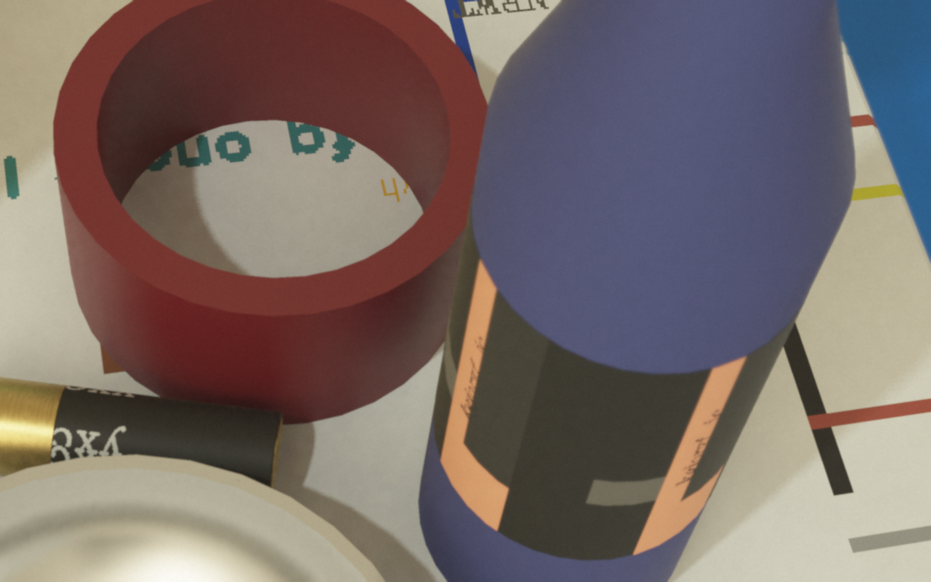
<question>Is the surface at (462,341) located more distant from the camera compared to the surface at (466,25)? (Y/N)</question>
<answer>N</answer>
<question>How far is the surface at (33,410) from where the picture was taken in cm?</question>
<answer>39.5 cm</answer>
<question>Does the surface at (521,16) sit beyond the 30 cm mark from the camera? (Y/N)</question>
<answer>Y</answer>
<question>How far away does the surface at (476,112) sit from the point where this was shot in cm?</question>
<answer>41.4 cm</answer>
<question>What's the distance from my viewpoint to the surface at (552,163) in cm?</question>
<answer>28.2 cm</answer>
